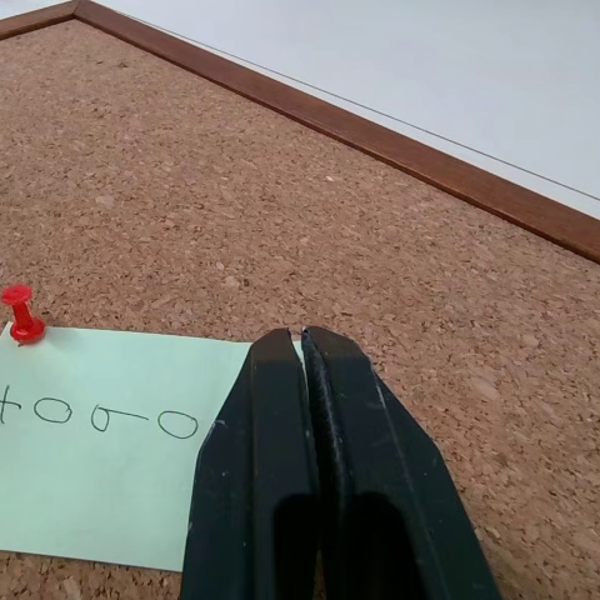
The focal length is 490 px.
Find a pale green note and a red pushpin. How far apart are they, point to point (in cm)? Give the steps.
Pale green note: at (76, 468), depth ~ 9.9 cm
Red pushpin: at (26, 330), depth ~ 11.9 cm
Gap across the image ~ 3.3 cm
Depth gap = 11.9 - 9.9 = 2.0 cm
Total distance = sqrt(gap across the image**2 + depth gap**2) = sqrt(3.3**2 + 2.0**2) = 3.9 cm
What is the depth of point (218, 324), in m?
0.12
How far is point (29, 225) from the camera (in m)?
0.15
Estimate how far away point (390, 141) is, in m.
0.18
